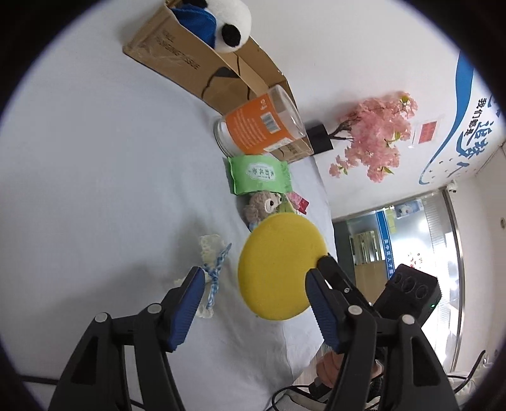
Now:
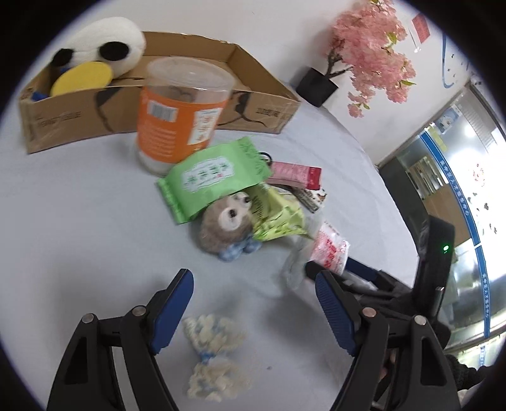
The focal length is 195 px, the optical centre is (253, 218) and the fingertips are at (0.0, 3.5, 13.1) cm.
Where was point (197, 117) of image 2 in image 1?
[283, 139]
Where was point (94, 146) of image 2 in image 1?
[185, 97]
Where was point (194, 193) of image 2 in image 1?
[253, 179]
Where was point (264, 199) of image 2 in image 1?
[284, 204]
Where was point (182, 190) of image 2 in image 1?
[245, 173]
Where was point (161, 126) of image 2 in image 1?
[261, 130]
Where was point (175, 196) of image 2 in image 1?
[235, 174]
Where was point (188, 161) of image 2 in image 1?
[254, 157]
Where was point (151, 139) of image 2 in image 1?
[246, 131]
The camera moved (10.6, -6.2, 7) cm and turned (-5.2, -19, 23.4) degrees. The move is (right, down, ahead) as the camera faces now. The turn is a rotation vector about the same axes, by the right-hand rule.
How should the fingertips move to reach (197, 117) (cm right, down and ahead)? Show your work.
In image 1: (283, 139)
Lens distortion: large, but it mostly cancels out here
With the camera's turn undone = (283, 139) rotated by (5.2, 19, -23.4) degrees = (312, 90)
Shift in x = 312 - 197 = 115 px
Pixels from centre = 312 - 253 = 59 px
Depth = (focal length * move right - pixels from centre * move ahead) / shift = (195 * 10.6 - 59 * 7) / 115 = (2067 - 413) / 115 = 1654 / 115 = 14.4 cm
Right of the camera: about -4.7 cm
Down from the camera: about -8.6 cm
From the fingertips = (right, down, depth) - fingertips = (-4.7, -8.6, 14.4) - (0.0, 3.5, 13.1) = (-4.7, -12.1, 1.3) cm
Is that point where the fingertips would close? no
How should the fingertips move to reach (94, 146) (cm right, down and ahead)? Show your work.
In image 1: (185, 97)
Lens distortion: too large to triangulate
Estimated depth: about 15.9 cm
Right of the camera: about -18.6 cm
Down from the camera: about -8.5 cm
From the fingertips = (right, down, depth) - fingertips = (-18.6, -8.5, 15.9) - (0.0, 3.5, 13.1) = (-18.6, -12.0, 2.8) cm
Is that point where the fingertips would close? no
